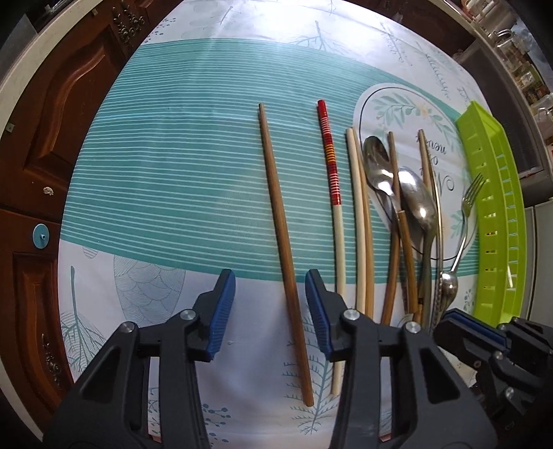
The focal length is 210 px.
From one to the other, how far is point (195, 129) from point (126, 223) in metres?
0.09

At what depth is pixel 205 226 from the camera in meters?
0.13

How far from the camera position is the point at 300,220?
0.14 m

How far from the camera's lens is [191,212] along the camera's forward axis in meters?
0.14

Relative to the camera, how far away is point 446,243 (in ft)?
0.50

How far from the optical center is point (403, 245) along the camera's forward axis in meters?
0.14

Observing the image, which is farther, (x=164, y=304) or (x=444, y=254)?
(x=444, y=254)

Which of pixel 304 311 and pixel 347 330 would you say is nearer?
pixel 347 330

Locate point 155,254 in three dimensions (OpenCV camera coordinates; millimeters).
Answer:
(-78, 25, 127)

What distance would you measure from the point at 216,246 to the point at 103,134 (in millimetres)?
149

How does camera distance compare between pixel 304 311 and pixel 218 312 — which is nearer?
pixel 218 312

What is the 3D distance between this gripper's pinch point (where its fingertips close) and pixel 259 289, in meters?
0.01

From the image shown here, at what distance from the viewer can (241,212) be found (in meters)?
0.14

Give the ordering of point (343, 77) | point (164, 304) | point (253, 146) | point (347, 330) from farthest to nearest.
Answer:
point (343, 77) → point (253, 146) → point (164, 304) → point (347, 330)

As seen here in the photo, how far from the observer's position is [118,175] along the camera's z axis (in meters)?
0.13

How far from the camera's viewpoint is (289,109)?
155 millimetres

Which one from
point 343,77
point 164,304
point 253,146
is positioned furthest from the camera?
point 343,77

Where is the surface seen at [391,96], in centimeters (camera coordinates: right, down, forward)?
(12.9, -12.8, 17.4)

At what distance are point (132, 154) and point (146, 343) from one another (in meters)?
0.14

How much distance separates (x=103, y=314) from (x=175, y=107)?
0.18 m

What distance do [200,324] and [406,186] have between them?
0.561 ft

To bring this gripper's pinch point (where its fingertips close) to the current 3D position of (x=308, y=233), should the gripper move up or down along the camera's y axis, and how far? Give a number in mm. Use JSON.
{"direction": "up", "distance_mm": 24}

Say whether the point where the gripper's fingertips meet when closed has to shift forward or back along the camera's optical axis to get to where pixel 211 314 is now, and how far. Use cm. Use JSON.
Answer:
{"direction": "back", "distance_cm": 5.2}

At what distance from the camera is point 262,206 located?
0.460 feet

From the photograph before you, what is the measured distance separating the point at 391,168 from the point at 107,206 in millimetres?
226

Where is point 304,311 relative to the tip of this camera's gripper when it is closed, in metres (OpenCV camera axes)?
(0.023, 0.028, 0.001)

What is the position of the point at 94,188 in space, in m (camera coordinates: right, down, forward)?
(-0.144, -0.023, 0.129)
